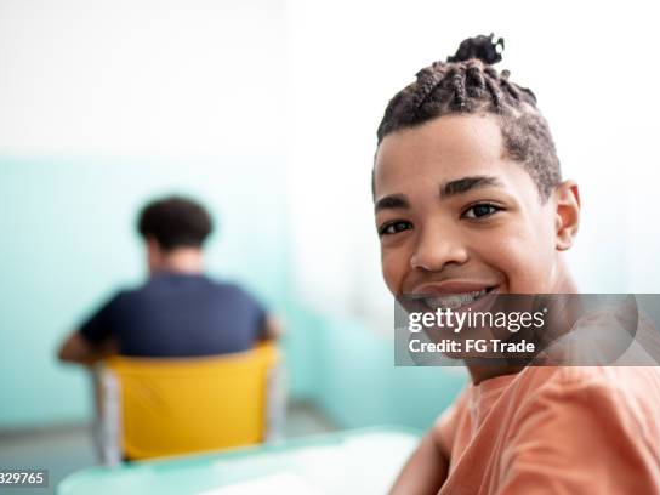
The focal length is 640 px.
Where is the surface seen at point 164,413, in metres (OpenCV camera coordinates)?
(-0.34, 0.34, 1.29)

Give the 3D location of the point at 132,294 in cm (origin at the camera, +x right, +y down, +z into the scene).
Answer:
(-48, 11, 154)

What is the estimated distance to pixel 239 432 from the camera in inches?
54.5

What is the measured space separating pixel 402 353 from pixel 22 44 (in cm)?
177

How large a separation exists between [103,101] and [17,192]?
20.2 inches

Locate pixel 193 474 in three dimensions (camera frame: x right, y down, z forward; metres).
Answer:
(-0.19, 0.32, 0.89)

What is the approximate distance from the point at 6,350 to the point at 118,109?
1.09m

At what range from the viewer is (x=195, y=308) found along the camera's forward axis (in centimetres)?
152

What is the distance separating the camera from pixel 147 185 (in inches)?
109

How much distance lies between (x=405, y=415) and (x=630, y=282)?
1396 millimetres

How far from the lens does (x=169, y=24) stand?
261 cm

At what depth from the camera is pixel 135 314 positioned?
1512 millimetres

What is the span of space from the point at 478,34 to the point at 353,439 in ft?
2.22

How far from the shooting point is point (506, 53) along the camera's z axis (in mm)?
558

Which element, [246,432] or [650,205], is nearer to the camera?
[650,205]

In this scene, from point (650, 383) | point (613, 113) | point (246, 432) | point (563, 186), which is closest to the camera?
point (650, 383)

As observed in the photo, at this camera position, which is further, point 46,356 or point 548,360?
point 46,356

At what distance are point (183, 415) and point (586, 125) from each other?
961 mm

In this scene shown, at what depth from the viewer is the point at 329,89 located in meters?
1.52

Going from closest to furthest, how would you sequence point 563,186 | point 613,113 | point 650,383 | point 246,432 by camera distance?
1. point 650,383
2. point 563,186
3. point 613,113
4. point 246,432

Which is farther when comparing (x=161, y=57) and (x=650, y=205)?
(x=161, y=57)

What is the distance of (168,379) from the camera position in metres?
1.25

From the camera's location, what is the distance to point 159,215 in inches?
65.4
